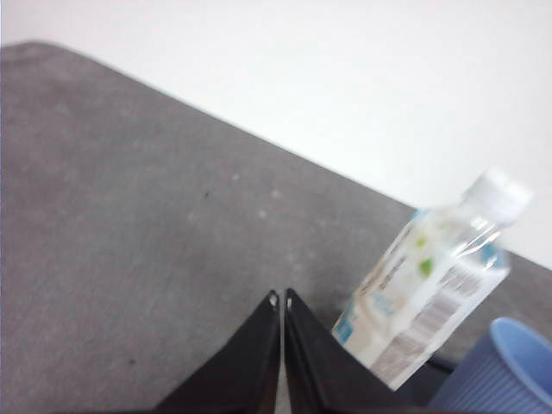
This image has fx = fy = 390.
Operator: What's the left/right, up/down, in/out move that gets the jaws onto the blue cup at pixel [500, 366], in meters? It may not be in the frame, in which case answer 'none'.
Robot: right: 0.15, down: 0.13, forward: 0.11
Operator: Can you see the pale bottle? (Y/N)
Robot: Y.
